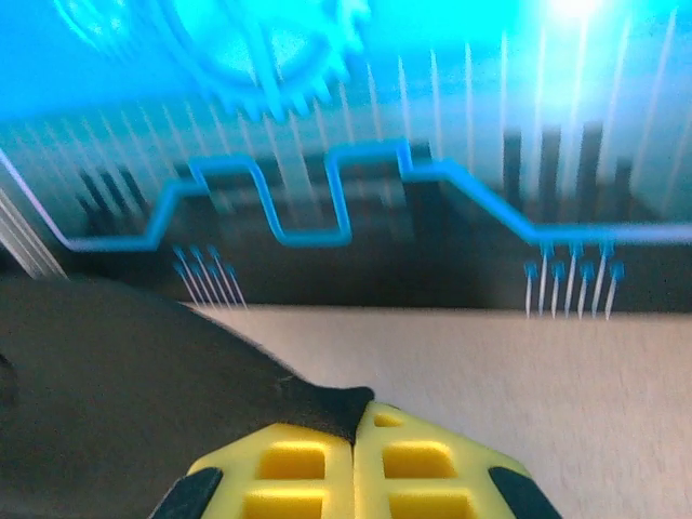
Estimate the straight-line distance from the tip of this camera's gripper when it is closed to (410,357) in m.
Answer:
0.560

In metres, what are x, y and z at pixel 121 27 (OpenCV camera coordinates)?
(-0.288, -0.301, 0.534)

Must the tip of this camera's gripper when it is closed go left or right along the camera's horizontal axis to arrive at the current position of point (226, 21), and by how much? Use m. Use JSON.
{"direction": "left", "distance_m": 0.145}

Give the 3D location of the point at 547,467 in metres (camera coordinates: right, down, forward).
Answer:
(0.226, 0.230, 0.473)

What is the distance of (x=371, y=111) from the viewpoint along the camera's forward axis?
20.65 inches

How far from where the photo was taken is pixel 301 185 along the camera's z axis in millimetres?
616

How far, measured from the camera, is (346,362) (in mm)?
651

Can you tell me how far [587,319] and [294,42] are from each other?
21.99 inches

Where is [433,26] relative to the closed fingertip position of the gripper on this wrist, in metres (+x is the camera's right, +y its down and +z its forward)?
(0.090, -0.290, 0.358)

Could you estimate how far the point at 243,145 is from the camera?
1.961 ft

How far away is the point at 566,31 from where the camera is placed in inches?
16.68

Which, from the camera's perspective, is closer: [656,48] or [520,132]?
[656,48]

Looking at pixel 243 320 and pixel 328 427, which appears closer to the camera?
pixel 328 427

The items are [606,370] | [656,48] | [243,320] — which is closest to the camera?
[656,48]

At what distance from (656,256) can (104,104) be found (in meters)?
0.794

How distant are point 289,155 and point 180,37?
195mm

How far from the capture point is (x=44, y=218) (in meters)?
0.798

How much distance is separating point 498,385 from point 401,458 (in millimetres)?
548

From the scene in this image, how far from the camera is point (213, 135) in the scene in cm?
60.0

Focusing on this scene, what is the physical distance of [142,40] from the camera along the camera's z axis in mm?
537

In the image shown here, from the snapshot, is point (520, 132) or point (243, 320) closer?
point (520, 132)

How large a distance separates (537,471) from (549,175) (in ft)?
1.142

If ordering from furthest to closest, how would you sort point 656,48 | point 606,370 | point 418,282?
point 418,282 → point 606,370 → point 656,48

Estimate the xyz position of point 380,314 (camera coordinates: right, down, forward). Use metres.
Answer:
(0.055, 0.085, 0.721)

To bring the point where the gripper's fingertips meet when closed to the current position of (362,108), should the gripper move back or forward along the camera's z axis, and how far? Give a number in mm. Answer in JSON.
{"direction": "forward", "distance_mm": 431}

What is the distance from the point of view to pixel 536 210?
1.809ft

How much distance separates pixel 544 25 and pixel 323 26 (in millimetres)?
234
